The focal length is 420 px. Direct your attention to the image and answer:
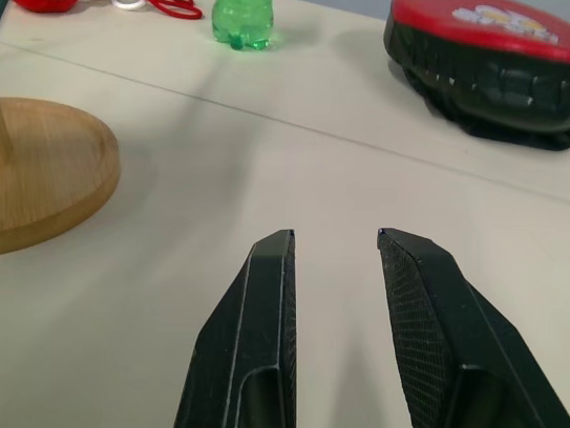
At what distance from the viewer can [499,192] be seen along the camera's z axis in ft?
0.96

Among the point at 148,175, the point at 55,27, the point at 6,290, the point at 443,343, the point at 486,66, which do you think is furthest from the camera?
the point at 55,27

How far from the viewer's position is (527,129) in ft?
1.11

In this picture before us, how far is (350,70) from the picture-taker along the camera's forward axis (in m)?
0.44

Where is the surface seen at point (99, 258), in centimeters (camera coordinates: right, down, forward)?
(-8.4, 2.0, 18.7)

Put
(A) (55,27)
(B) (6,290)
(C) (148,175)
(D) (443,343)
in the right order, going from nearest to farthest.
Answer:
1. (D) (443,343)
2. (B) (6,290)
3. (C) (148,175)
4. (A) (55,27)

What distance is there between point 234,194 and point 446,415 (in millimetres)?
191

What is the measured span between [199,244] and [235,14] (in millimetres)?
285

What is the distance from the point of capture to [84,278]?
177 millimetres

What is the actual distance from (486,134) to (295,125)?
169 millimetres

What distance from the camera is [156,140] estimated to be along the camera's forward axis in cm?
27.3

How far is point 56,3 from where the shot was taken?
411 mm

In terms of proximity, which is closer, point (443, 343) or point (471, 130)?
point (443, 343)

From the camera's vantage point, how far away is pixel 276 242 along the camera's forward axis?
0.289 feet

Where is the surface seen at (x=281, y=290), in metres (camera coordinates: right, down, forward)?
(-0.001, 0.013, 0.071)

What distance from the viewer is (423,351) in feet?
0.22

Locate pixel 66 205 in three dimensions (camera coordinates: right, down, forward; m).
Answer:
(-0.103, -0.004, 0.196)

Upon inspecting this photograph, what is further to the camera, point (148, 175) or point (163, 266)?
point (148, 175)

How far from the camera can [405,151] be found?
1.050 feet

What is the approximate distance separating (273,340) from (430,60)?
337mm

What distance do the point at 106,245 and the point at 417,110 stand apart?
304mm

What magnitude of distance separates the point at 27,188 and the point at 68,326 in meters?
0.08

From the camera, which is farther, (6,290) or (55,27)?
(55,27)
